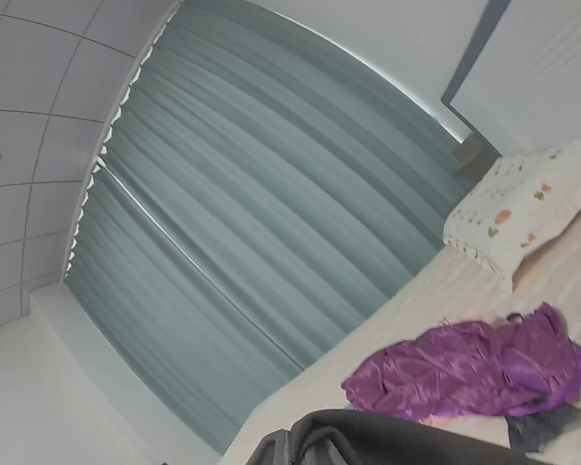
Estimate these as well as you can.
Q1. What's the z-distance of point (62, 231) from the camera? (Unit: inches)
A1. Close to 89.9 in.

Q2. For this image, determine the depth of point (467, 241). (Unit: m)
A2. Roughly 0.764 m.

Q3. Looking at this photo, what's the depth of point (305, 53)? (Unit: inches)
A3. I'd estimate 60.5 in.

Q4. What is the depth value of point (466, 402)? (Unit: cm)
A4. Roughly 29.5 cm.

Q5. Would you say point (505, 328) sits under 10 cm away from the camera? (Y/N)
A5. N.

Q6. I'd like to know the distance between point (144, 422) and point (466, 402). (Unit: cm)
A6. 288.1 cm or so.

